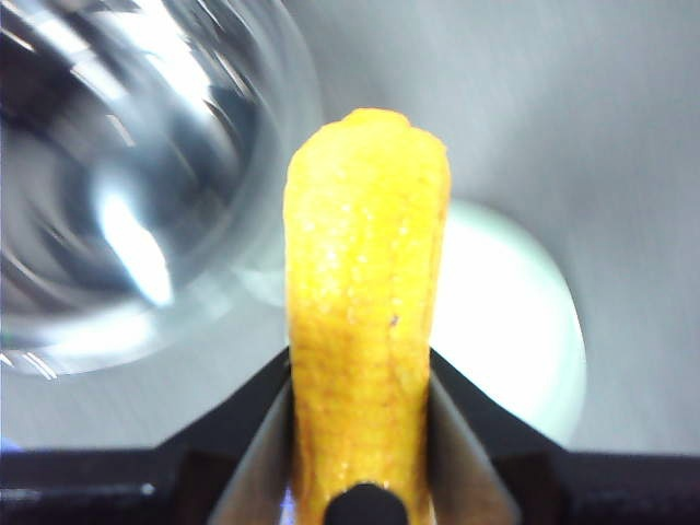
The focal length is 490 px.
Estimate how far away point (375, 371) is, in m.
0.094
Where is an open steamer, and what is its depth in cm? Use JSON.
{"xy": [108, 187], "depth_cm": 32.5}
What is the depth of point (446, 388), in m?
0.103
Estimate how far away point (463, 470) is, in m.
0.090
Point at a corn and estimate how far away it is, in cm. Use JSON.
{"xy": [366, 328], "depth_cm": 9.4}
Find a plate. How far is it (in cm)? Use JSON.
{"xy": [526, 317], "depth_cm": 36.0}
